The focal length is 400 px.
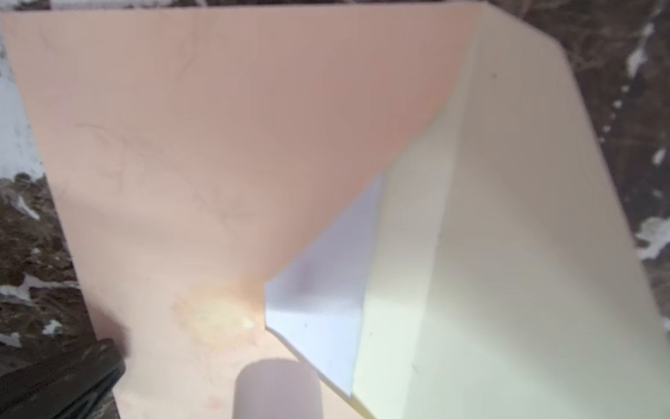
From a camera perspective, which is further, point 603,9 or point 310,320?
point 310,320

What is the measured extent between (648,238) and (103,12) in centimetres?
15.5

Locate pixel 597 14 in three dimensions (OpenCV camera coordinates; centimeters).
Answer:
(5.6, -4.0, 9.7)

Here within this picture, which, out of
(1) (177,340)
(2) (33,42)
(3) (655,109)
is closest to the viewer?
(2) (33,42)

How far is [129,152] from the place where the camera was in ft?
0.326

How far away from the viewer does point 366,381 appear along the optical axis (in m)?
0.144

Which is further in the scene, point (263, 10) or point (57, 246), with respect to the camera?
point (57, 246)

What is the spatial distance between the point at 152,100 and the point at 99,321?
7.8 cm

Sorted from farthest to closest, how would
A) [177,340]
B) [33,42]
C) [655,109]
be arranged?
[177,340] → [655,109] → [33,42]

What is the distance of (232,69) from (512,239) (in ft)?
0.285

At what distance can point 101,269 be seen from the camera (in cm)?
11.6

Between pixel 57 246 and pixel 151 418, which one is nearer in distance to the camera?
pixel 57 246

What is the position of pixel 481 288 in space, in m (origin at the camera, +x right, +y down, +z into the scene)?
(0.042, 0.022, 0.125)

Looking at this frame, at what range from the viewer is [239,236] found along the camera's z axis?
0.113m

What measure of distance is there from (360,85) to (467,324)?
0.255ft

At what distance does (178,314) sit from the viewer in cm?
12.5

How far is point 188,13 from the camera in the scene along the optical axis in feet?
0.284

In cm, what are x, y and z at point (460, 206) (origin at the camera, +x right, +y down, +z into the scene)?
(3.2, -0.1, 11.3)

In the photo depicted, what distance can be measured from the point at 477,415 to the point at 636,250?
0.072 m

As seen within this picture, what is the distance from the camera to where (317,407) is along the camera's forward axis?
9.4 cm

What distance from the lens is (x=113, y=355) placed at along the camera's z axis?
124mm

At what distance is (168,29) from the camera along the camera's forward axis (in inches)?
3.45
